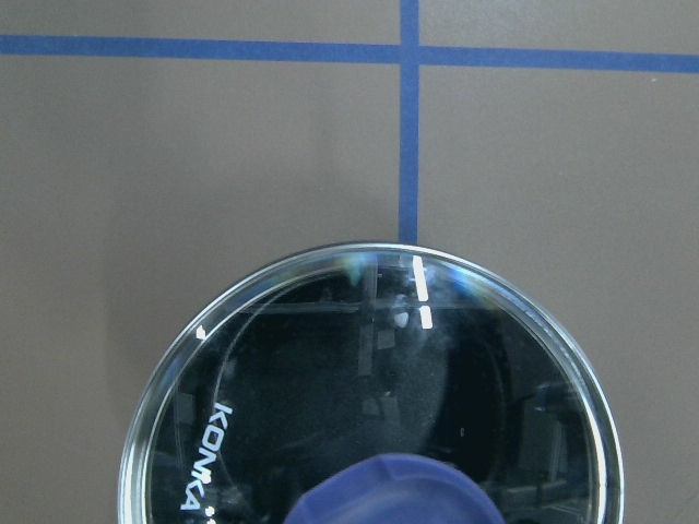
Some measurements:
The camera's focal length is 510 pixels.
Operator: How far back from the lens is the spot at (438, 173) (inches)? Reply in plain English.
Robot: The camera is separated from the spot at (438, 173) by 10.5 in.
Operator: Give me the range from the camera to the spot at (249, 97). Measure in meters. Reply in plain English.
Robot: Relative to the camera, the spot at (249, 97) sits at a depth of 0.262 m.
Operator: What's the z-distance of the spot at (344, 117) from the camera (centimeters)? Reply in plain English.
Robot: In this image, the depth of the spot at (344, 117) is roughly 26.4 cm.
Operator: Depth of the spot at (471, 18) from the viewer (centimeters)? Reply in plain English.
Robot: Measured from the camera, the spot at (471, 18) is 26.7 cm away.
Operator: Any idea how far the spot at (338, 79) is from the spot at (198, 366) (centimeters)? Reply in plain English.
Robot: A straight line from the spot at (338, 79) to the spot at (198, 366) would be 16.0 cm long.
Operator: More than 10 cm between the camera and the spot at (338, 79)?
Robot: yes
